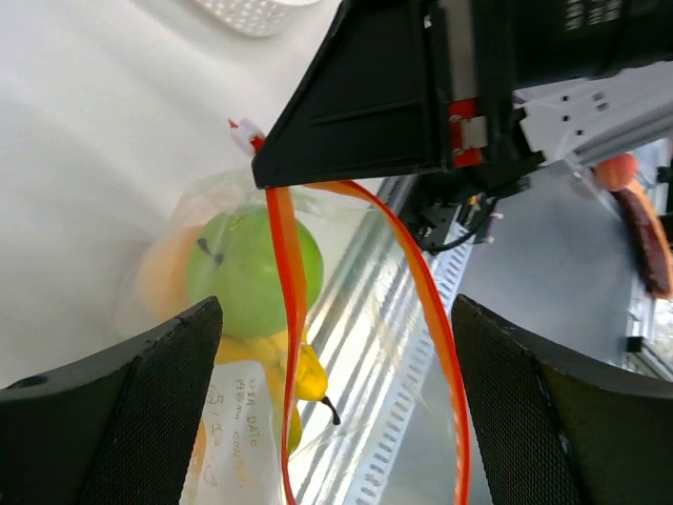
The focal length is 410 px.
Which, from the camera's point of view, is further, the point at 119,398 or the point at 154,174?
the point at 154,174

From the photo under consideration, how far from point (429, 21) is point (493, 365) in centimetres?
10.5

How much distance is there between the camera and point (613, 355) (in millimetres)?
669

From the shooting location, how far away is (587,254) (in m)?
0.693

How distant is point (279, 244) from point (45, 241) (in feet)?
0.767

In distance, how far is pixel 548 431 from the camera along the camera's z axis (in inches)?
3.26

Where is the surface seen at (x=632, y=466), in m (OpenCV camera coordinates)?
(0.044, 0.032, 0.061)

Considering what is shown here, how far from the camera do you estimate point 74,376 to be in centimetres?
7.8

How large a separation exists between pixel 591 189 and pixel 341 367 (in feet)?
2.007

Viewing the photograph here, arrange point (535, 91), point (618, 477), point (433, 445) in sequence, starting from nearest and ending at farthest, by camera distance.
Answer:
1. point (618, 477)
2. point (535, 91)
3. point (433, 445)

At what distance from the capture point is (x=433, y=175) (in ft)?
1.660

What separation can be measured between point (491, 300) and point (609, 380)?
0.493m

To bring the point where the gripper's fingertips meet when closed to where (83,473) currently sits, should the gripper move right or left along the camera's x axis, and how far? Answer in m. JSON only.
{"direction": "left", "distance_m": 0.043}

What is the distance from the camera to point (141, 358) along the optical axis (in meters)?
0.090

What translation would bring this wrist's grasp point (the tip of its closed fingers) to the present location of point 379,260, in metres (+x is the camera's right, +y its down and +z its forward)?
(0.046, -0.012, 0.315)

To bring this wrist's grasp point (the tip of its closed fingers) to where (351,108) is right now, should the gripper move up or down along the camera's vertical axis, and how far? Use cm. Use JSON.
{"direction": "up", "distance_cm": 7.1}

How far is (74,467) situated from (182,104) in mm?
380

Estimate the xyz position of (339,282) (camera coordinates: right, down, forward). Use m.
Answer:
(-0.001, 0.028, 0.433)

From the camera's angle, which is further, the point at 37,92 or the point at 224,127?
the point at 224,127

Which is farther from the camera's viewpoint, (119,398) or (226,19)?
(226,19)

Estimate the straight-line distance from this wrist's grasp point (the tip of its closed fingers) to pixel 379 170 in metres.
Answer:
0.052

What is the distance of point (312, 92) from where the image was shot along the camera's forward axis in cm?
15.6

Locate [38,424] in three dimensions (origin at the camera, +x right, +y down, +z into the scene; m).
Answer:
(-0.045, 0.025, 0.060)

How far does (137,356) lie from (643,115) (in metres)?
0.440

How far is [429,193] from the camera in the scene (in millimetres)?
513

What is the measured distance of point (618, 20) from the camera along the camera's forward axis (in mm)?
130

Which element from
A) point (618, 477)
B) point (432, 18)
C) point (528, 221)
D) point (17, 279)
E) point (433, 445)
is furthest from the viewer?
point (528, 221)
